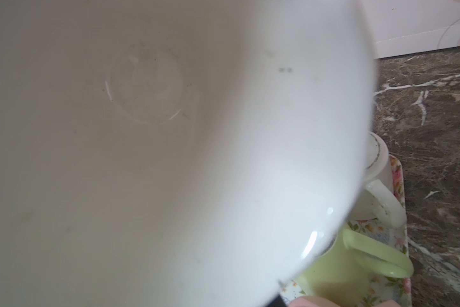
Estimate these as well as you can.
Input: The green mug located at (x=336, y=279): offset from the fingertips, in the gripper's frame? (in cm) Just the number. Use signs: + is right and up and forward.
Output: +12, -11, +6
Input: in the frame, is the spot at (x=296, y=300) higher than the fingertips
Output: no
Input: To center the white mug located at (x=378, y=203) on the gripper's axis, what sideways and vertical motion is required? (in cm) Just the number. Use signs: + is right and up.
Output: +18, -7
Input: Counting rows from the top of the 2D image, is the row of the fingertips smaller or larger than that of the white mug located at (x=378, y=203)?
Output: larger
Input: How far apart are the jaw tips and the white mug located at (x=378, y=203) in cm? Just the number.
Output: 22
